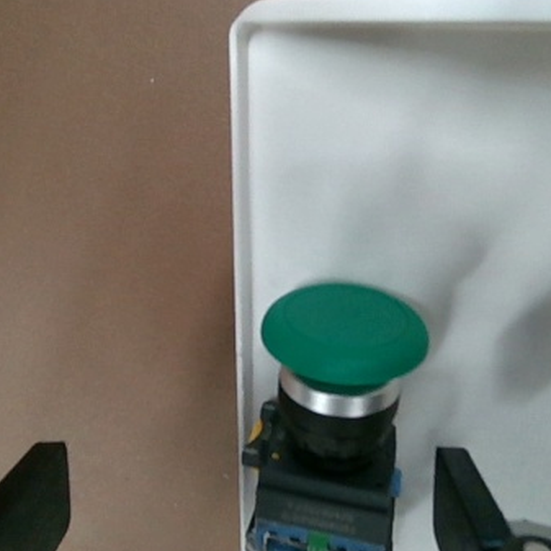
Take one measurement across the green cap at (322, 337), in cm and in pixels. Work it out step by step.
True size ≈ 4.8 cm
Endpoints: (262, 337), (427, 337)
Apparent size = 427 - 262 = 165 px
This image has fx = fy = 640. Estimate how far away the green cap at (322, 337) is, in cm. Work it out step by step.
Depth = focal length · true size / apparent size = 640 · 4.8 / 165 = 18.6 cm
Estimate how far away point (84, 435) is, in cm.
29.6
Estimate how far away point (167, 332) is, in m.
0.270
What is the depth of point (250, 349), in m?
0.235
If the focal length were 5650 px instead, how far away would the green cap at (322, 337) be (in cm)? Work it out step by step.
Depth = focal length · true size / apparent size = 5650 · 4.8 / 165 = 164.4 cm
